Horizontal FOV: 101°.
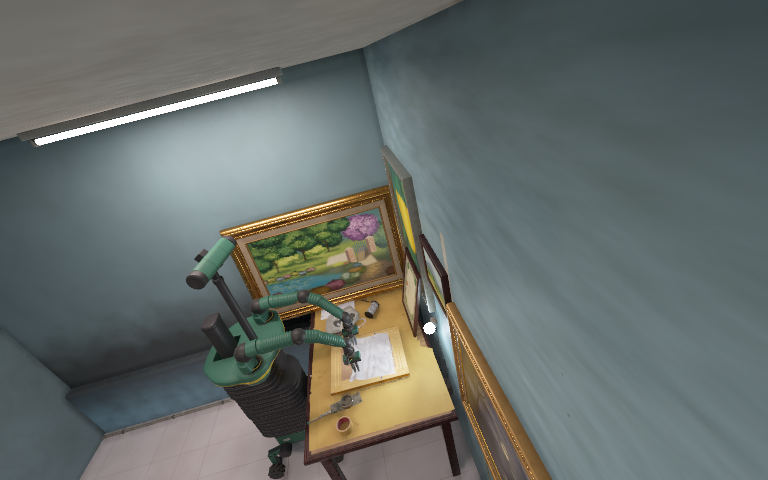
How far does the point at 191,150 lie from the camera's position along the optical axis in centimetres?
214.1

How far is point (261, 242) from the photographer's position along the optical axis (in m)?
2.484

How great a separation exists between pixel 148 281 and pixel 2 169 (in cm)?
107.7

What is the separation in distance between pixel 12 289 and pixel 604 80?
3.681 m

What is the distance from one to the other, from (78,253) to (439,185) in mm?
2749

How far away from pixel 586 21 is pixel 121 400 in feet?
13.347

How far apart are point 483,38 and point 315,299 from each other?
6.069 ft

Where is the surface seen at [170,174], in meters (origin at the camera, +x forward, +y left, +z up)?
(2.190, 1.463, 0.449)

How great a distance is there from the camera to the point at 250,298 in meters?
2.769

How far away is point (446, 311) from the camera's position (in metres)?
1.470

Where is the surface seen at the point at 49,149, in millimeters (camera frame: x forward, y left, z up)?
(2006, 2099, 568)

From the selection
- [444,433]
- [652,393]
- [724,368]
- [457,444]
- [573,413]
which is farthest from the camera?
[457,444]

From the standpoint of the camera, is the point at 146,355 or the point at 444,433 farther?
the point at 146,355

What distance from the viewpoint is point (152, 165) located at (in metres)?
2.145

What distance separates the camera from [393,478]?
226.0cm

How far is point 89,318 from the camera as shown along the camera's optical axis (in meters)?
2.607

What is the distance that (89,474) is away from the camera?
2.794m

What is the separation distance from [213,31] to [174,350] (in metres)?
3.375

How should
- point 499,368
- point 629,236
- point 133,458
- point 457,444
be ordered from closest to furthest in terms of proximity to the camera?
1. point 629,236
2. point 499,368
3. point 457,444
4. point 133,458

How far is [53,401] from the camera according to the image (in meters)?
2.741

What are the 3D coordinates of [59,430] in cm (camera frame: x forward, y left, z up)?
(272.6, 276.8, -162.5)

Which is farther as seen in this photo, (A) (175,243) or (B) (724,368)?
(A) (175,243)

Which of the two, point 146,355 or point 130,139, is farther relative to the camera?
point 146,355
